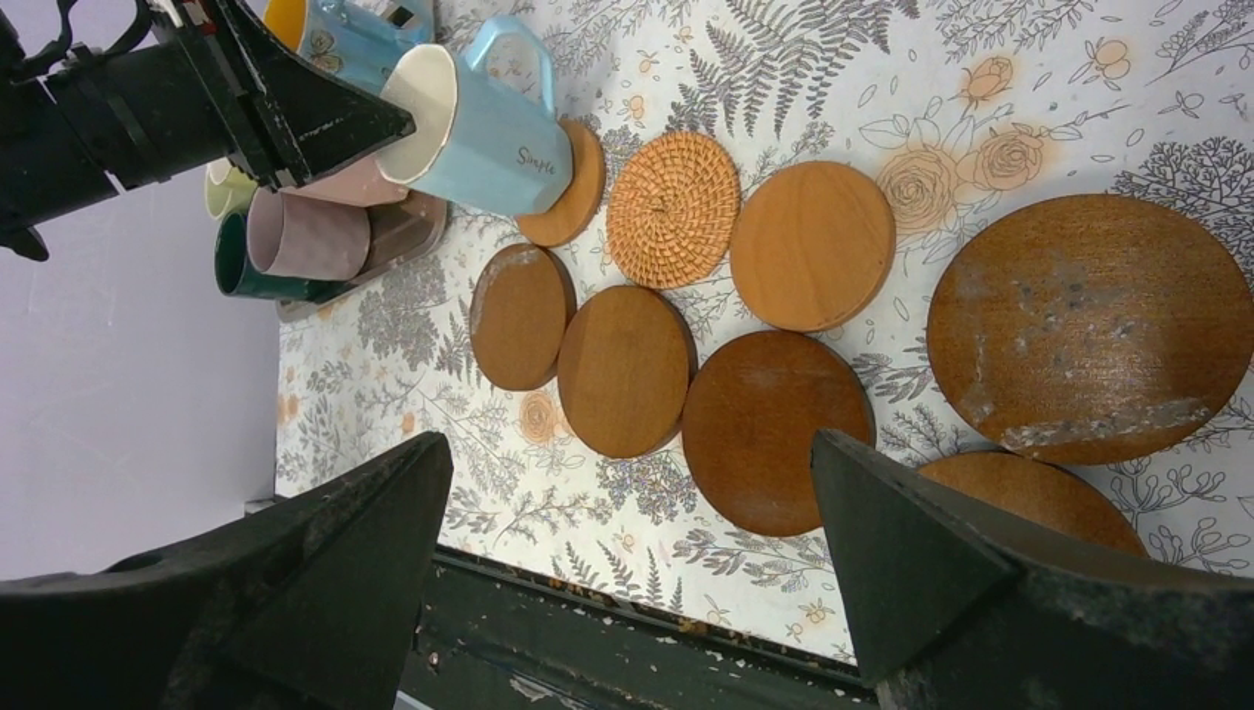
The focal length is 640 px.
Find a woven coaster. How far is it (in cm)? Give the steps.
Pixel: (676, 185)
Edges: (653, 287), (692, 134)
Size in the image = sqrt((692 - 653)^2 + (287 - 134)^2) = 158 px
Actual size: about 9.5 cm
Distance from the camera = focal length * actual size / size in the image = 640 * 9.5 / 158 = 38.5 cm
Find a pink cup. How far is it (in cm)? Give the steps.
Pixel: (306, 232)
Edges: (247, 228), (369, 249)
Size in the image = sqrt((369 - 247)^2 + (249 - 228)^2) = 124 px
Actual size: about 11.9 cm
Distance from the camera = focal length * actual size / size in the image = 640 * 11.9 / 124 = 61.4 cm
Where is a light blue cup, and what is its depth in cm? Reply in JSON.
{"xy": [485, 154], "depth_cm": 37.0}
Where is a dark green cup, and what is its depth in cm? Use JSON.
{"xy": [241, 281], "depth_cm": 62.6}
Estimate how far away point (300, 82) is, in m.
0.334
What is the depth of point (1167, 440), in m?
0.236
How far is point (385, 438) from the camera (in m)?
0.605
